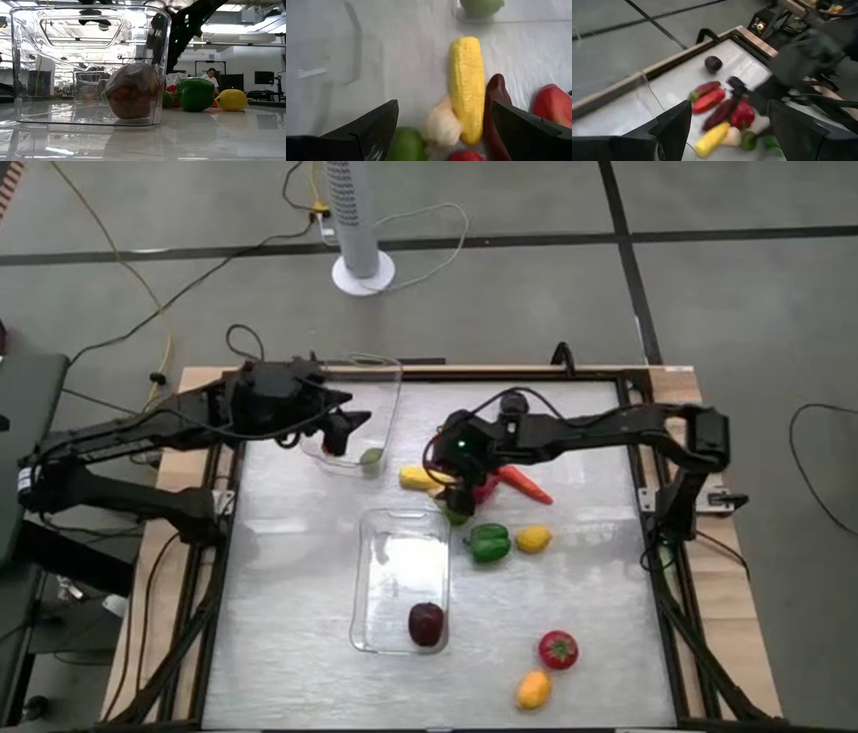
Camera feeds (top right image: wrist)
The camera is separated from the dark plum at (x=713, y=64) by 51 centimetres.
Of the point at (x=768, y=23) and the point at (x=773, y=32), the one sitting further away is the point at (x=773, y=32).
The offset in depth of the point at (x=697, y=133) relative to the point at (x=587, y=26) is -123 centimetres.
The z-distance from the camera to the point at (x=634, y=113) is 37 centimetres.
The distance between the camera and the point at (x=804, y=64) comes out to 23 centimetres.
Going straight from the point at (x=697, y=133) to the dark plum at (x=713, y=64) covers 23 centimetres.
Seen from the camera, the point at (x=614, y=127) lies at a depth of 34 centimetres.
